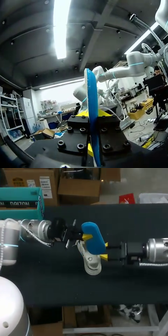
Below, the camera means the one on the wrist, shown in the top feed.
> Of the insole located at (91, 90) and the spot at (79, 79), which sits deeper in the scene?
the spot at (79, 79)
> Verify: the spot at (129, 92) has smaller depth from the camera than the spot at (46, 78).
no
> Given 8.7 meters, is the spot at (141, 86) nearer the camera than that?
yes
